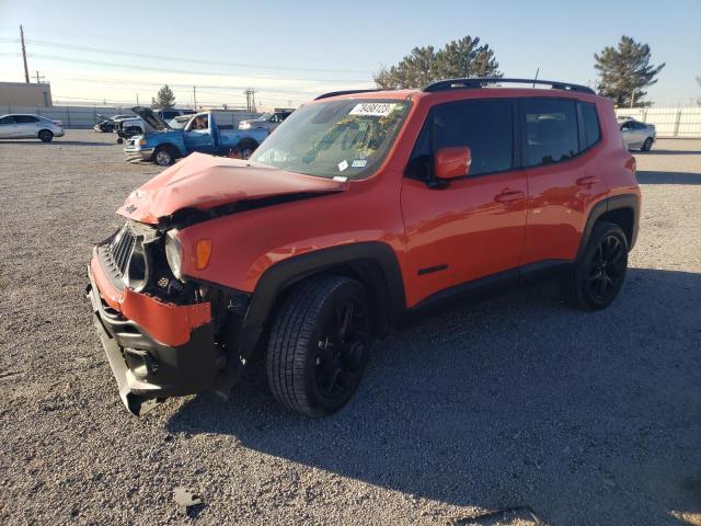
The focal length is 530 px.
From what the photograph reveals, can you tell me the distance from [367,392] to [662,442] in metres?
1.71

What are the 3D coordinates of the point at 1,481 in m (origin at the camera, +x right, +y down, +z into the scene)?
(-1.68, 1.05, 2.55)

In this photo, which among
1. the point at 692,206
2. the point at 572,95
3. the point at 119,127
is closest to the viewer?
the point at 572,95

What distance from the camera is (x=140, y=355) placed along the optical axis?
8.89 ft

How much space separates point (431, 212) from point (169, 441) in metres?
2.04

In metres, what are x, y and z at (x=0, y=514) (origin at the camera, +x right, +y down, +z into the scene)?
(-1.55, 1.11, 2.35)

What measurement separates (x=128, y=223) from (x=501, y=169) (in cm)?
260

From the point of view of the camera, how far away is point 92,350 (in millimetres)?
3918

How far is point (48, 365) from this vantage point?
3.68m

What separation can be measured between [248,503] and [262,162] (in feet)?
8.01

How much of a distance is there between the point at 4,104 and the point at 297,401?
248 feet

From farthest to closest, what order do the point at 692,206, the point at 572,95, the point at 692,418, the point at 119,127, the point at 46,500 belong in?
1. the point at 119,127
2. the point at 692,206
3. the point at 572,95
4. the point at 692,418
5. the point at 46,500

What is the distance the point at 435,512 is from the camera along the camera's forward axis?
2.44m

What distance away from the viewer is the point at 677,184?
13539 millimetres

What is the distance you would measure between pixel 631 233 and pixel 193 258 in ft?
14.4

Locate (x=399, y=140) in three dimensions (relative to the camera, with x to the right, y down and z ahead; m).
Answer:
(0.31, -0.78, 3.37)

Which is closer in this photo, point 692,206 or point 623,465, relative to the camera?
point 623,465

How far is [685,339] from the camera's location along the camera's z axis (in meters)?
4.34

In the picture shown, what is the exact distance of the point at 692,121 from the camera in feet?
142

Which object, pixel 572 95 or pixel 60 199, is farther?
pixel 60 199

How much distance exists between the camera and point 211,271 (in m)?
2.59

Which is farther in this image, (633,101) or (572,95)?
(633,101)

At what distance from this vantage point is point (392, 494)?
2549mm
